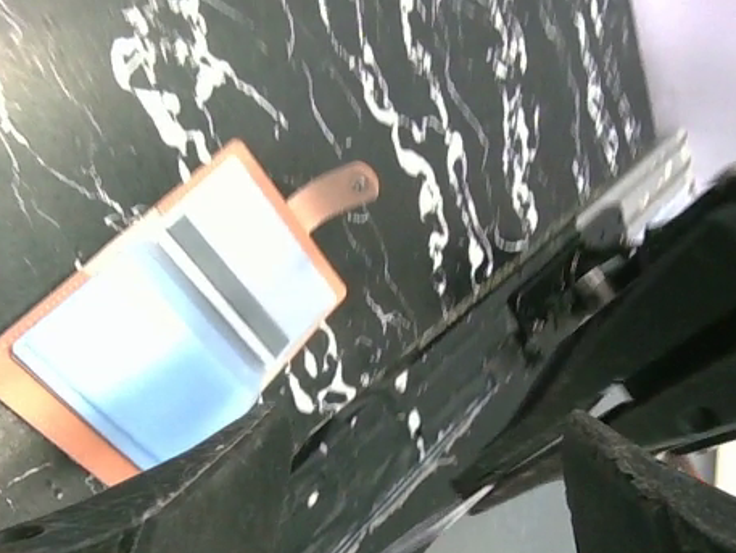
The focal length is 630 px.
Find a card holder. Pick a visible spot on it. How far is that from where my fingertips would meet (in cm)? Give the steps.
Where the fingertips would meet: pixel (423, 414), depth ≈ 14.9 cm
Card holder: pixel (161, 340), depth ≈ 28.5 cm
Forward = object depth − fingertip depth = 28.5 − 14.9 = 13.6 cm
Right of the fingertips ≈ -12.0 cm
Down from the fingertips ≈ -1.5 cm
Distance = √(forward² + right² + down²) = √(13.6² + (-12.0)² + (-1.5)²) = 18.2 cm
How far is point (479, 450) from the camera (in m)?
0.472
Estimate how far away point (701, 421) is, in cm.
17.4
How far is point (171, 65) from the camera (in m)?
0.292
